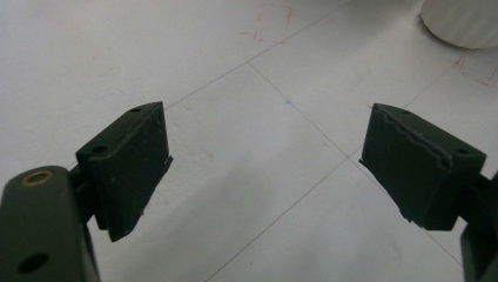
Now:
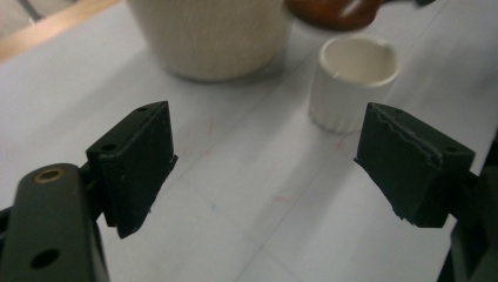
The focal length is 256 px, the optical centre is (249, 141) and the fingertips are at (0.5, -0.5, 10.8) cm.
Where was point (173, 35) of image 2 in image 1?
out of view
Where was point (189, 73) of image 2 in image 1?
out of view
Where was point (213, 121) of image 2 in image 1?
[292, 10]
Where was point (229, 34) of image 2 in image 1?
out of view
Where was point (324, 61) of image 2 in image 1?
out of view
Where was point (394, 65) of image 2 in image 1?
out of view
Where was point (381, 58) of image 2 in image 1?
out of view
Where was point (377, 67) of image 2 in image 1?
out of view
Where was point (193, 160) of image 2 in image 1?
[264, 48]
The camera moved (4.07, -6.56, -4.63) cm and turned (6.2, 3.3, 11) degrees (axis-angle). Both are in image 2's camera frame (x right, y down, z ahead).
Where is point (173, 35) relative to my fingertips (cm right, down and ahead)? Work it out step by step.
In image 1: out of view, so can't triangulate
Depth ≈ 22.9 cm
Right of the camera = (x − centre x) × depth ÷ focal length = (173 − 249) × 22.9 ÷ 256 = -6.8 cm
Down from the camera = (y − centre y) × depth ÷ focal length = (35 − 141) × 22.9 ÷ 256 = -9.5 cm
From the fingertips = (right, down, depth) − fingertips = (-6.8, -9.5, 22.9) − (0.5, -0.5, 10.8) = (-7.3, -9.0, 12.1) cm
Would closing now pinch that exact spot? no
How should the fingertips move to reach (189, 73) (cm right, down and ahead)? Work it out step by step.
In image 1: out of view, so can't triangulate
Depth ≈ 26.9 cm
Right of the camera = (x − centre x) × depth ÷ focal length = (189 − 249) × 26.9 ÷ 256 = -6.3 cm
Down from the camera = (y − centre y) × depth ÷ focal length = (73 − 141) × 26.9 ÷ 256 = -7.1 cm
From the fingertips = (right, down, depth) − fingertips = (-6.3, -7.1, 26.9) − (0.5, -0.5, 10.8) = (-6.8, -6.6, 16.1) cm
Would closing now pinch that exact spot? no
